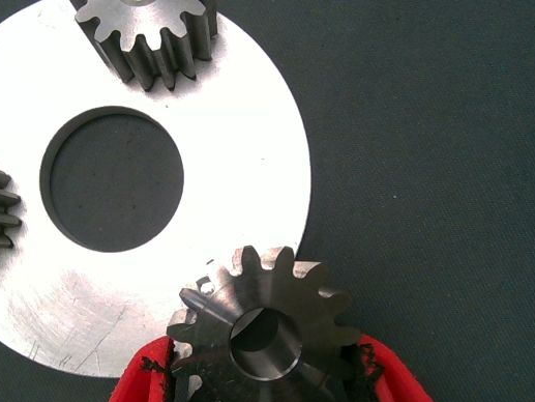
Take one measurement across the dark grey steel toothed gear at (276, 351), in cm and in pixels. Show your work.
Actual size ≈ 3.8 cm
Edge pixels: (196, 283), (329, 397)
Size in the image = √((329 - 196)² + (397 - 283)²) = 175 px
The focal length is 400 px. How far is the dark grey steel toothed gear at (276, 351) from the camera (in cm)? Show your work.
Depth = focal length × actual size / size in the image = 400 × 3.8 / 175 = 8.7 cm
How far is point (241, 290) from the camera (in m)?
0.085
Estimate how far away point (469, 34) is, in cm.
14.8
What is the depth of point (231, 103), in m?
0.140
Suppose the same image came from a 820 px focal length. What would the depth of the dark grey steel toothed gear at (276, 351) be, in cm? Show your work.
Depth = focal length × actual size / size in the image = 820 × 3.8 / 175 = 17.8 cm
